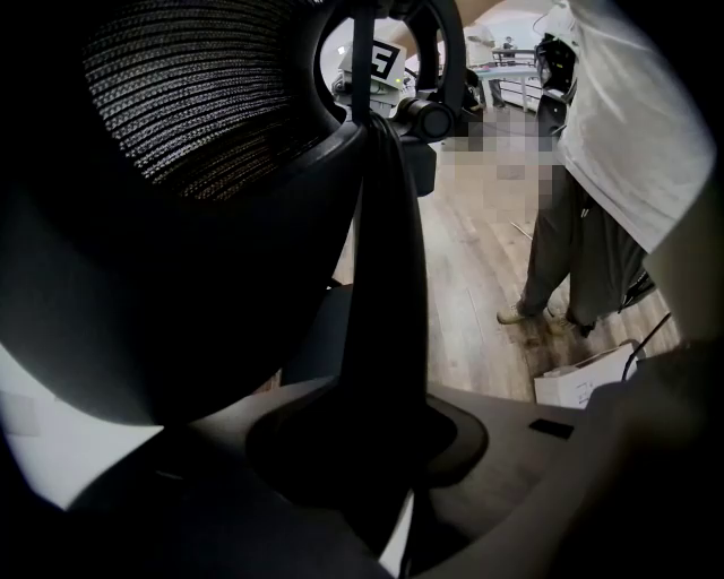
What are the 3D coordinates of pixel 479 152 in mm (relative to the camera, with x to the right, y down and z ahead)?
(1312, -1582, 1394)

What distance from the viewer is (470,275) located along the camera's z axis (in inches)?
39.23

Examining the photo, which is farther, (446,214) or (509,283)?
(446,214)

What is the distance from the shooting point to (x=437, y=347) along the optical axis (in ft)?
3.028

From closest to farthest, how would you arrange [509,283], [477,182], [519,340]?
[519,340]
[509,283]
[477,182]

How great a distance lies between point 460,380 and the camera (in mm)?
786

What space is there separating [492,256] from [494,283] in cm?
20.2

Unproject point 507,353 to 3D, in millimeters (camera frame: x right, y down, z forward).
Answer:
(767, 337, 721)

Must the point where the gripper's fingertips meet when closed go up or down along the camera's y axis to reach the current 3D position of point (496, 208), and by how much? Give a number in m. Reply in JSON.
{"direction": "up", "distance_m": 0.701}

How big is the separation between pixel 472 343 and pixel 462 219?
0.938 metres

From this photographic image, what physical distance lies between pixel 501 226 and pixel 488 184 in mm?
537

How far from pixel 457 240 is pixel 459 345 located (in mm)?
749

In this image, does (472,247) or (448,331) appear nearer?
(448,331)

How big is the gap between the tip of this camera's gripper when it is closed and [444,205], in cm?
162.0

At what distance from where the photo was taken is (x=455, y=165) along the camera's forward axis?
1472mm

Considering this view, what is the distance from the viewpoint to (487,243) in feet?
3.318

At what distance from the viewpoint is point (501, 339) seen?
0.763 meters

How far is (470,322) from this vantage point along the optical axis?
888 mm

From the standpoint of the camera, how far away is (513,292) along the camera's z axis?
0.818m

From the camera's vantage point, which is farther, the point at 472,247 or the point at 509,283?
the point at 472,247

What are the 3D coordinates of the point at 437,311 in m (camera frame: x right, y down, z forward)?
(0.459, 0.132, 1.012)

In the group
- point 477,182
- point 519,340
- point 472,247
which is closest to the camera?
point 519,340

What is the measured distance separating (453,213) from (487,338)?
39.97 inches

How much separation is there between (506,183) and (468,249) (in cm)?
84.3

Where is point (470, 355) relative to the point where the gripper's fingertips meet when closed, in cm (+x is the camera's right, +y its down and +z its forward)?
(57.7, 30.7, 70.7)

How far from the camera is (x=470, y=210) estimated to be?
1179 millimetres
